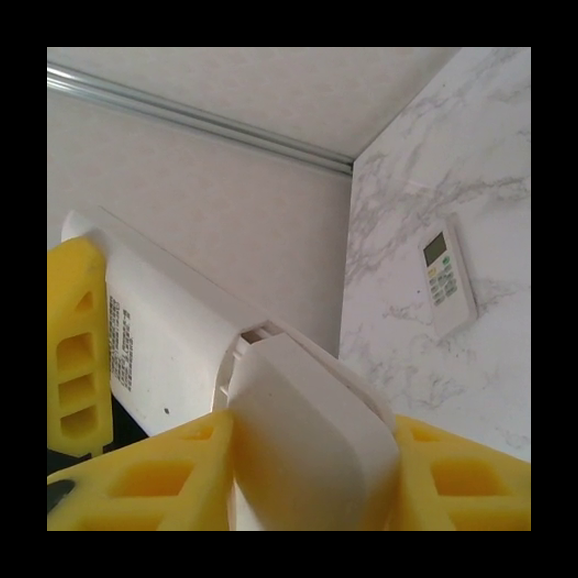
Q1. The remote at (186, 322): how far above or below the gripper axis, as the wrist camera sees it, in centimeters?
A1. 1.9 up

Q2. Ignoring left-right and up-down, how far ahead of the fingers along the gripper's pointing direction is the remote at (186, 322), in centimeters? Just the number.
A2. 1.5

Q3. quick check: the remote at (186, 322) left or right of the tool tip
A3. left

